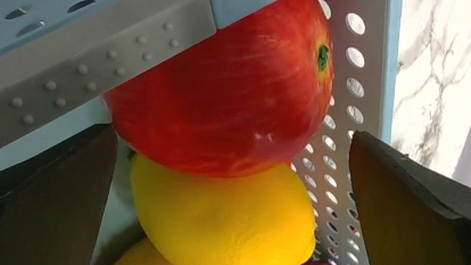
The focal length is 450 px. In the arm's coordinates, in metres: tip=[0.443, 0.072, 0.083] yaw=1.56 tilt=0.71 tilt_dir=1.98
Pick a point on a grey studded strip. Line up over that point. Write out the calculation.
Grey studded strip: pixel (51, 68)
Going straight down, the gripper lands at: (228, 141)
Offset right in the image ≈ -0.049 m
Offset up in the image ≈ 0.055 m
Image right, in the arm's axes = (cos(yaw), sin(yaw)) = (cos(1.56), sin(1.56)) = (0.011, 1.000)
Image up, in the arm's axes = (-sin(yaw), cos(yaw)) = (-1.000, 0.011)
Move = offset right × image right + offset up × image up = -0.049 × (0.011, 1.000) + 0.055 × (-1.000, 0.011) = (-0.056, -0.048) m
New position = tip + move = (0.443, 0.072) + (-0.056, -0.048) = (0.387, 0.024) m
Length of the move = √((-0.056)² + (-0.048)²) = 0.074 m
Lined up already (within 0.02 m)? 0.074 ≥ 0.02, so no
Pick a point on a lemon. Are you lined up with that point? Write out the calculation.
Lemon: pixel (222, 222)
Going straight down, the gripper lands at: (228, 141)
Offset right in the image ≈ -0.003 m
Offset up in the image ≈ -0.042 m
Image right, in the arm's axes = (cos(yaw), sin(yaw)) = (cos(1.56), sin(1.56)) = (0.011, 1.000)
Image up, in the arm's axes = (-sin(yaw), cos(yaw)) = (-1.000, 0.011)
Move = offset right × image right + offset up × image up = -0.003 × (0.011, 1.000) + (-0.042) × (-1.000, 0.011) = (0.042, -0.003) m
New position = tip + move = (0.443, 0.072) + (0.042, -0.003) = (0.485, 0.069) m
Length of the move = √(0.042² + (-0.003)²) = 0.042 m
Lined up (within 0.02 m)? 0.042 ≥ 0.02, so no
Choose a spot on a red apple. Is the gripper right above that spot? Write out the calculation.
Red apple: pixel (222, 91)
Going straight down, the gripper lands at: (228, 141)
Offset right in the image ≈ -0.006 m
Offset up in the image ≈ 0.028 m
Image right, in the arm's axes = (cos(yaw), sin(yaw)) = (cos(1.56), sin(1.56)) = (0.011, 1.000)
Image up, in the arm's axes = (-sin(yaw), cos(yaw)) = (-1.000, 0.011)
Move = offset right × image right + offset up × image up = -0.006 × (0.011, 1.000) + 0.028 × (-1.000, 0.011) = (-0.028, -0.006) m
New position = tip + move = (0.443, 0.072) + (-0.028, -0.006) = (0.415, 0.066) m
Length of the move = √((-0.028)² + (-0.006)²) = 0.029 m
Lined up (within 0.02 m)? 0.029 ≥ 0.02, so no
